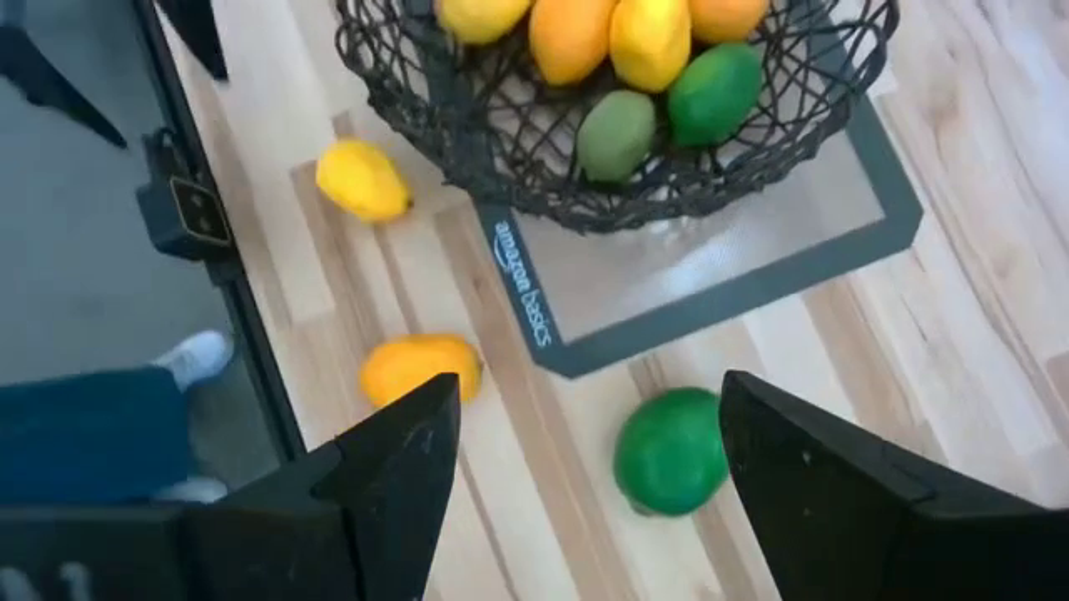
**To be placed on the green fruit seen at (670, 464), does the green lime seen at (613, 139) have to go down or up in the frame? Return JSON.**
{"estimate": "down"}

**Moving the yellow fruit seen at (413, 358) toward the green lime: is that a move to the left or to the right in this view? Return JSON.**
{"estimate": "right"}

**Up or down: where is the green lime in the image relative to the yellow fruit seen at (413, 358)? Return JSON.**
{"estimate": "up"}

